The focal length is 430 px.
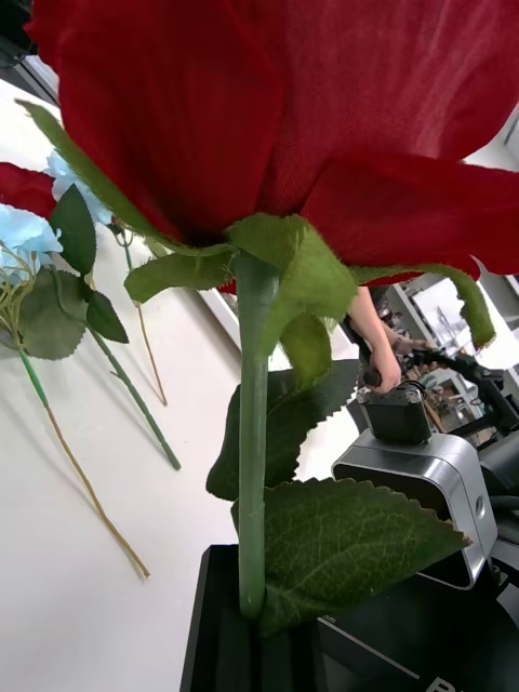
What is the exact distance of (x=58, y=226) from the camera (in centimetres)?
34.9

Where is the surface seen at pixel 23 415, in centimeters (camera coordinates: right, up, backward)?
(-17.4, -5.2, -31.3)

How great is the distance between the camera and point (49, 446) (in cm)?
31.8

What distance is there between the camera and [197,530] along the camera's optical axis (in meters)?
0.400

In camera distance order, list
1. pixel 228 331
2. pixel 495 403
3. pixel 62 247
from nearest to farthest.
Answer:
pixel 62 247 < pixel 228 331 < pixel 495 403

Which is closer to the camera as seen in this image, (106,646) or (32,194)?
(106,646)

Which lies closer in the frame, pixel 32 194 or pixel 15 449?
pixel 15 449

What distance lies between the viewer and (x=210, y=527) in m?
0.416

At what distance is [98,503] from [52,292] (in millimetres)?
193

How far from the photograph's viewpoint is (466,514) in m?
0.122

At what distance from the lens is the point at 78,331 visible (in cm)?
39.9

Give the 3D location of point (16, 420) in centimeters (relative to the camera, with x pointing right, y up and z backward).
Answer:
(-17.5, -5.4, -30.7)

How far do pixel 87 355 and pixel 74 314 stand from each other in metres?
0.041

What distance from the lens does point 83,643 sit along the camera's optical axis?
0.869ft

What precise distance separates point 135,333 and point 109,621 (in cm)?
28.5

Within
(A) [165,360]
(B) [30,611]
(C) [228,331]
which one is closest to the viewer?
(B) [30,611]

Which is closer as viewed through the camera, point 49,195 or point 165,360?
point 49,195

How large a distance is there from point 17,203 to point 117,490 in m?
0.253

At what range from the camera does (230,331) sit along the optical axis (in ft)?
2.087

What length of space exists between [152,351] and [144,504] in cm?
18.4

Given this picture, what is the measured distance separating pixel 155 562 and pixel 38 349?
20.1cm

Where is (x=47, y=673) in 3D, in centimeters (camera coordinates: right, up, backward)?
(-12.1, -18.8, -24.1)

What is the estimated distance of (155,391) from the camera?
45.6 cm
